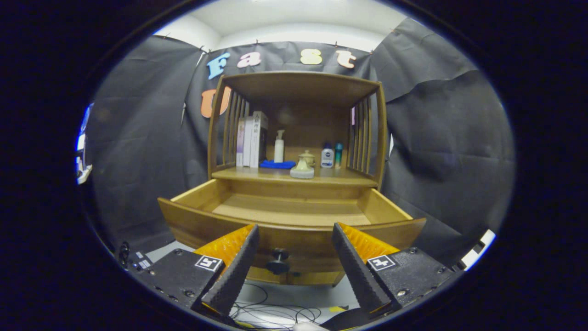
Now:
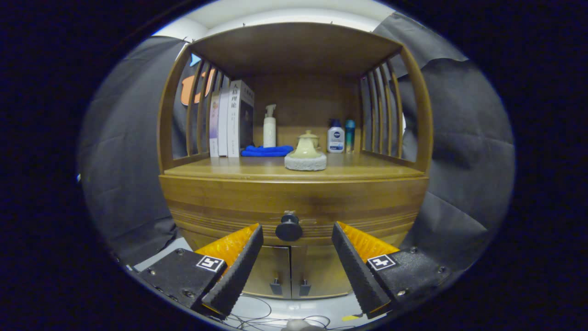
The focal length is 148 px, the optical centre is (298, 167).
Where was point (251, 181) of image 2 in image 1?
[271, 182]
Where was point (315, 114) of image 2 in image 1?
[313, 137]
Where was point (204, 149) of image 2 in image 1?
[232, 160]
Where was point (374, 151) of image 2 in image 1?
[354, 168]
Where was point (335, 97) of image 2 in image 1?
[329, 124]
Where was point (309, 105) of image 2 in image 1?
[309, 131]
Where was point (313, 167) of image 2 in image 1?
[305, 177]
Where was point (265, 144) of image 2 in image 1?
[275, 159]
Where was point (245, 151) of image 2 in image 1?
[262, 164]
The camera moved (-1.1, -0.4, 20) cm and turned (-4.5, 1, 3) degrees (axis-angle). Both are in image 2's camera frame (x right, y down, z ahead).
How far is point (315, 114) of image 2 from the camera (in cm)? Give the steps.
Same point in image 1: (313, 137)
Lens distortion: too large to triangulate
Depth by eye ≈ 51.9 cm
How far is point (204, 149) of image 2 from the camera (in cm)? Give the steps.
Same point in image 1: (232, 160)
Lens distortion: too large to triangulate
Depth by eye ≈ 37.7 cm
